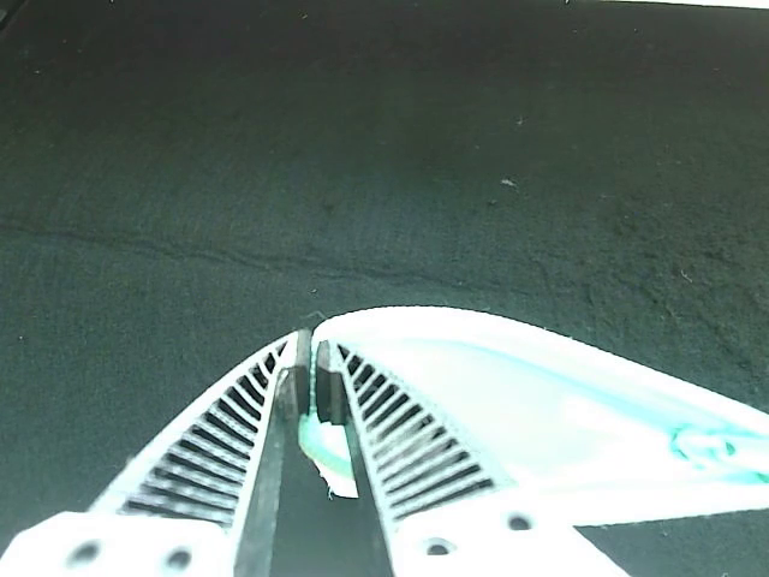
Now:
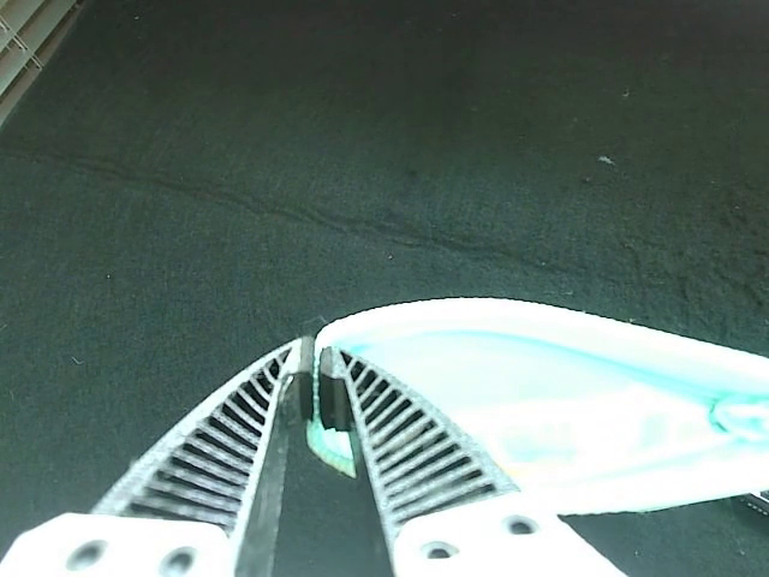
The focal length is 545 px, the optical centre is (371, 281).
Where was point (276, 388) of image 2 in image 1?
on the gripper
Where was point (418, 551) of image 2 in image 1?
on the gripper
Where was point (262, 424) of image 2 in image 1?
on the gripper
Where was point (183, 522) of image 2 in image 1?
on the gripper
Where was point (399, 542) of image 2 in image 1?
on the gripper
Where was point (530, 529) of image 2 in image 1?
on the gripper
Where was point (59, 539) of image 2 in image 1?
on the gripper
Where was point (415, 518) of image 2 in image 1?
on the gripper
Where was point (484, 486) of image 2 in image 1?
on the gripper
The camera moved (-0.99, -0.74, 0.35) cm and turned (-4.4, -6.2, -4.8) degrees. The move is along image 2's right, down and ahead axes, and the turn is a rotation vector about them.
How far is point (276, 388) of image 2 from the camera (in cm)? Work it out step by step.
Same point in image 1: it moves with the camera, so can't triangulate
Estimated depth: about 11.8 cm
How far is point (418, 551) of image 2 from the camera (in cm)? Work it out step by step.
Same point in image 1: it moves with the camera, so can't triangulate
Estimated depth: about 7.5 cm
